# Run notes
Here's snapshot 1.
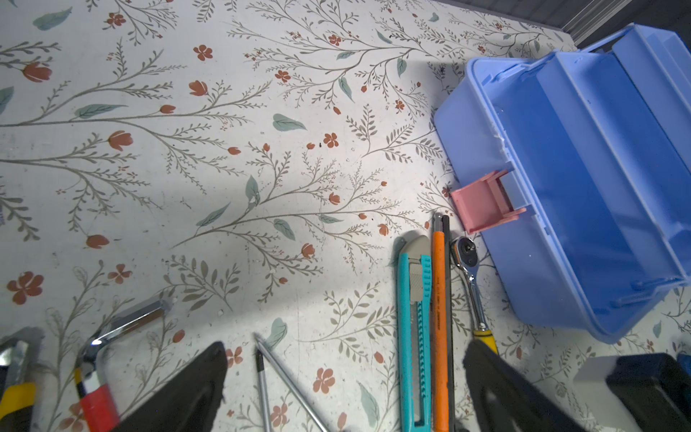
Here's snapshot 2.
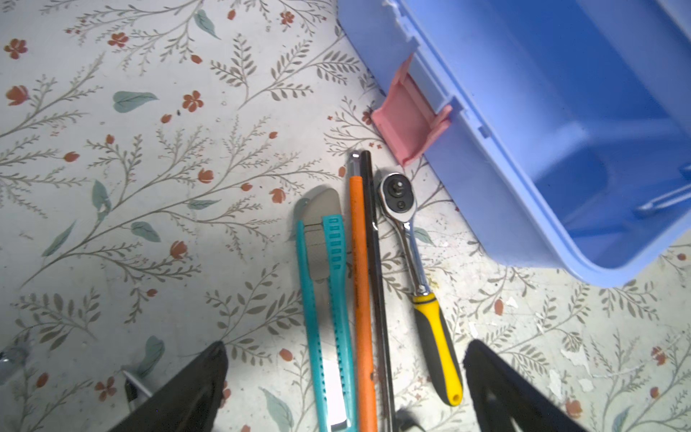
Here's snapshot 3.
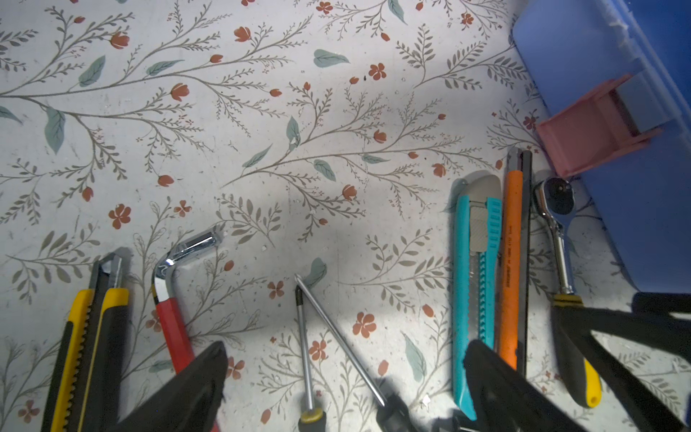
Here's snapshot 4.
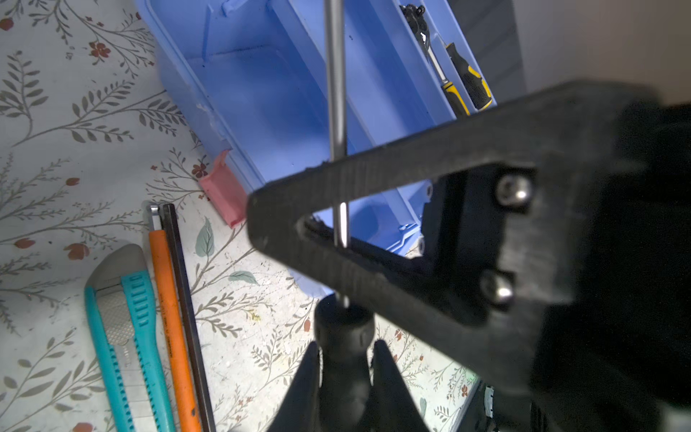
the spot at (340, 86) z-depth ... 7 centimetres.
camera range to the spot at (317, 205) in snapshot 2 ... 17 centimetres.
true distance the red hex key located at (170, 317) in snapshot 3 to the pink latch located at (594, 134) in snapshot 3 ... 32 centimetres.
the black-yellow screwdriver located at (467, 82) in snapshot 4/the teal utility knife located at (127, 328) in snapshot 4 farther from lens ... The black-yellow screwdriver.
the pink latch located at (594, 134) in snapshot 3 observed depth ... 18 centimetres.
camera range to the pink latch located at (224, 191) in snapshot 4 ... 21 centimetres.
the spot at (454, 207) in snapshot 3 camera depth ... 20 centimetres.
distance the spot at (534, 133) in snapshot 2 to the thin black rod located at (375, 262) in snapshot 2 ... 18 centimetres.
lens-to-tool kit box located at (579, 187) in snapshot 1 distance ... 29 centimetres.
